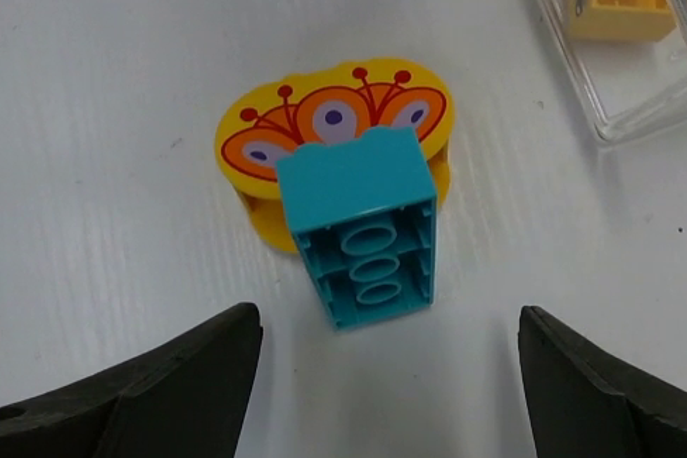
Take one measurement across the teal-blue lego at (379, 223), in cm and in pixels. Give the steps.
True size ≈ 3.1 cm
Edge pixels: (296, 244), (436, 209)
Size in the image = sqrt((436 - 296)^2 + (244 - 209)^2) = 144 px
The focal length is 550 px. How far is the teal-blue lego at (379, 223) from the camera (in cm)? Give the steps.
Depth = focal length * true size / size in the image = 550 * 3.1 / 144 = 11.8 cm
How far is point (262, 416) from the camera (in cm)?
17.0
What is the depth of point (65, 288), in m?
0.168
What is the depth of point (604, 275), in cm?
18.2
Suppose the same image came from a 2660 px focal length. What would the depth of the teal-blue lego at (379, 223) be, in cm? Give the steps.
Depth = focal length * true size / size in the image = 2660 * 3.1 / 144 = 57.3 cm
